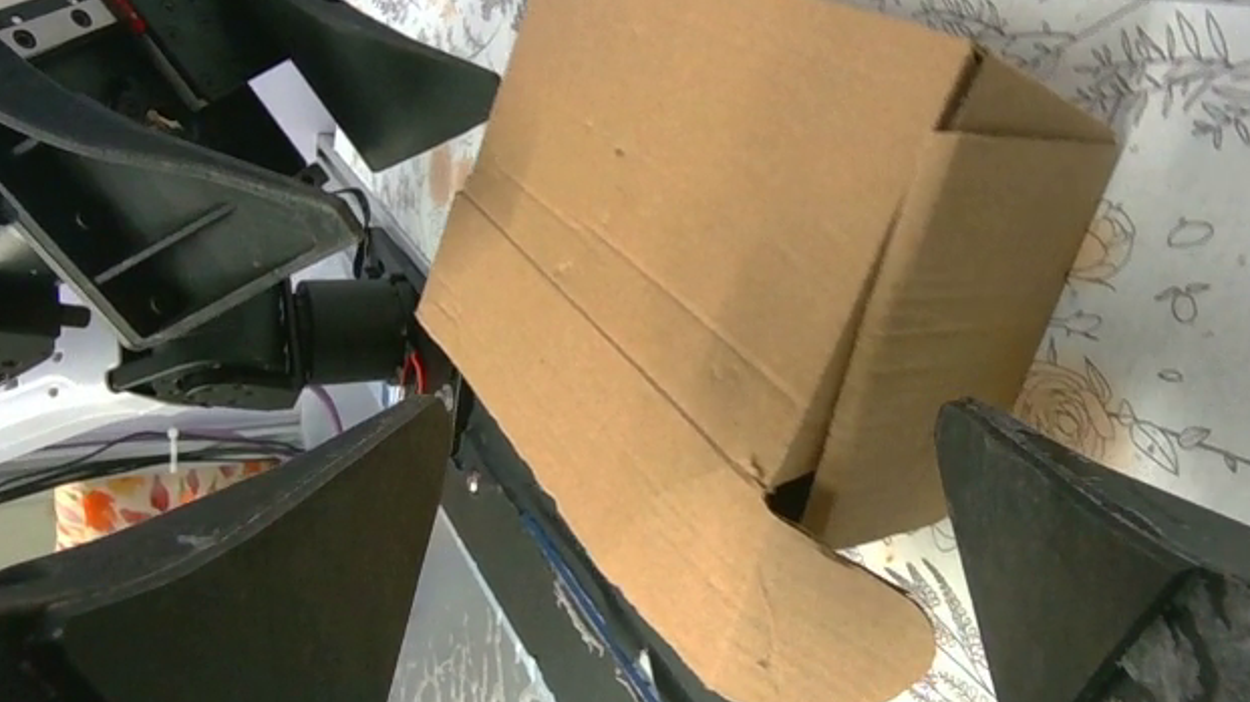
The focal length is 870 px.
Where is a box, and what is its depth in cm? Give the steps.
Pixel: (773, 204)
Endpoints: (630, 601), (847, 6)
Apparent size = √((847 - 630)² + (601 - 6)²) = 633 px
Real size ≈ 13.9 cm
Distance = focal length · real size / apparent size = 870 · 13.9 / 633 = 19.1 cm
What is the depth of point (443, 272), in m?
0.298
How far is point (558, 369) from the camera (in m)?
0.235
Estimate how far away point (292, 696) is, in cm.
9.3
